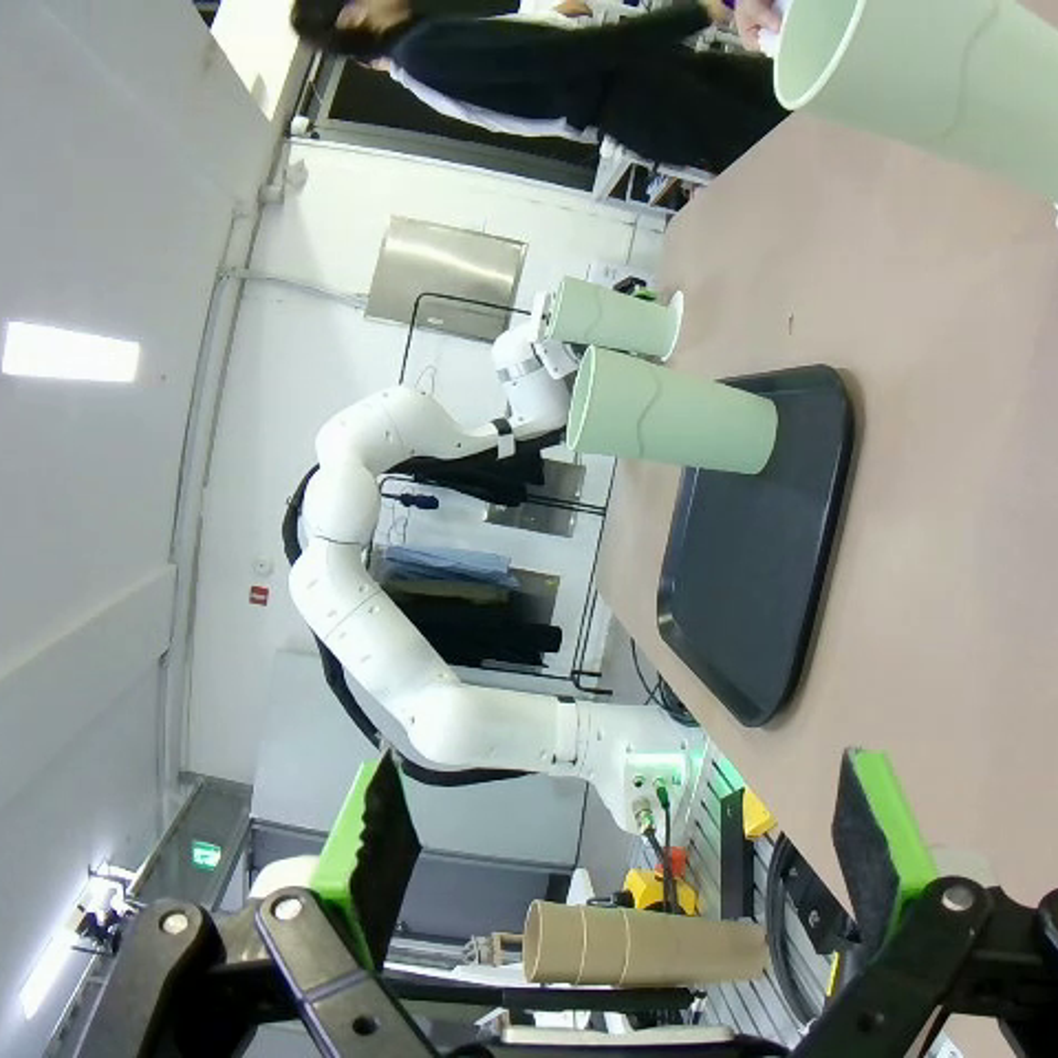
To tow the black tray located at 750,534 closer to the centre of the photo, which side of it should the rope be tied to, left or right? left
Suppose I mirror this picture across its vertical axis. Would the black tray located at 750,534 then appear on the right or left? left
